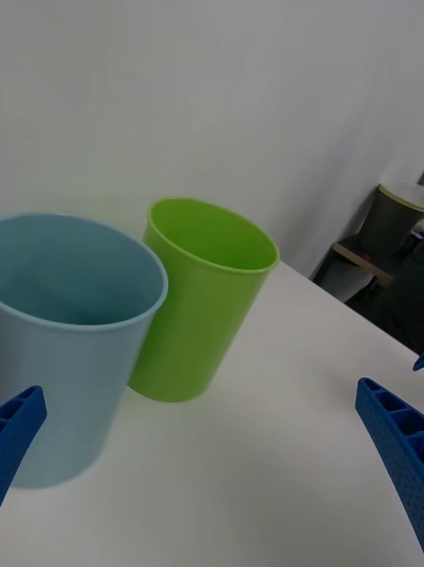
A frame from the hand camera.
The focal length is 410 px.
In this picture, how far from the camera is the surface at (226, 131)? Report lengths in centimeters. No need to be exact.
The surface at (226, 131) sits about 67 cm away.
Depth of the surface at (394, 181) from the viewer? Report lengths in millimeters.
It's 1715 mm away.
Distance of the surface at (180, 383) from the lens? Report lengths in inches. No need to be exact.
21 in from the camera.
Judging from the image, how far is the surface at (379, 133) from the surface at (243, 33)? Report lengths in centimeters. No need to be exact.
81 cm
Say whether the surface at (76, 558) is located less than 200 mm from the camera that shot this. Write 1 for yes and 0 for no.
0
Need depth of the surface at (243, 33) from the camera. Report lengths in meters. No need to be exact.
Estimated at 0.57 m.
